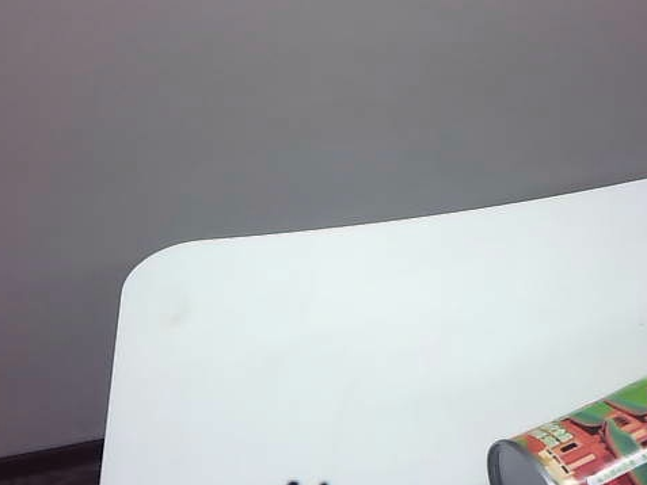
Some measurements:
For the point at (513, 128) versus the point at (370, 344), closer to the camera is the point at (370, 344).
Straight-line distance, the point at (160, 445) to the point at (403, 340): 151 millimetres.
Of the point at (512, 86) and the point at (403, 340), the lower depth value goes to the point at (403, 340).
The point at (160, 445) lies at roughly 335 millimetres from the camera.
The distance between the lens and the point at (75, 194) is 789 millimetres.
